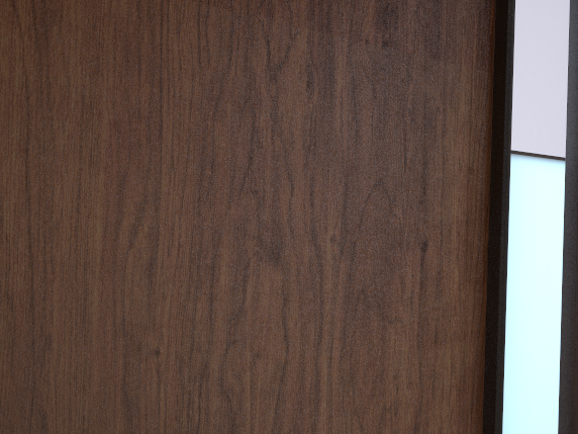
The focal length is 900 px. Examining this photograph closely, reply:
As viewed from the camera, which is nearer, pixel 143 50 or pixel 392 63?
pixel 143 50

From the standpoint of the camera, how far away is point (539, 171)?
2.48 metres

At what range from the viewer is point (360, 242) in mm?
2246

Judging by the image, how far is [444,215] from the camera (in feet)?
8.06

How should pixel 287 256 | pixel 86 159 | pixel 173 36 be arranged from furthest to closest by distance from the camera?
pixel 287 256 > pixel 173 36 > pixel 86 159

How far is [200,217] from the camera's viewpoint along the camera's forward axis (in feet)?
6.34

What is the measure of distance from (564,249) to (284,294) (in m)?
0.84

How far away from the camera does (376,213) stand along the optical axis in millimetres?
2282

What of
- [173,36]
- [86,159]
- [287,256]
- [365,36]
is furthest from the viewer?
[365,36]

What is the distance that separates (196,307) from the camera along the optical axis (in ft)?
6.35

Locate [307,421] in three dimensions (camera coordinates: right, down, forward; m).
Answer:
(0.05, 0.48, 2.15)

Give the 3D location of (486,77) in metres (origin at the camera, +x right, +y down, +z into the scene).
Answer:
(0.58, -0.41, 2.57)

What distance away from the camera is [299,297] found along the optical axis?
2.12 meters

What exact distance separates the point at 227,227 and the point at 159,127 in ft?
0.88

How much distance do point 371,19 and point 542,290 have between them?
0.89 metres

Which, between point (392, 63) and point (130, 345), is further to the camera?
point (392, 63)

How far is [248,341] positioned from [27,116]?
688 millimetres

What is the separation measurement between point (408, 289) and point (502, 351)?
1.34 ft

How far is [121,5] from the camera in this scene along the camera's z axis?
5.90ft

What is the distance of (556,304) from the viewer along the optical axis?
7.97ft

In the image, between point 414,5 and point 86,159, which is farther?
point 414,5

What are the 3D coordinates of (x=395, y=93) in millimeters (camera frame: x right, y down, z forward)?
(277, -322, 2316)

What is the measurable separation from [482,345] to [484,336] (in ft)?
0.09
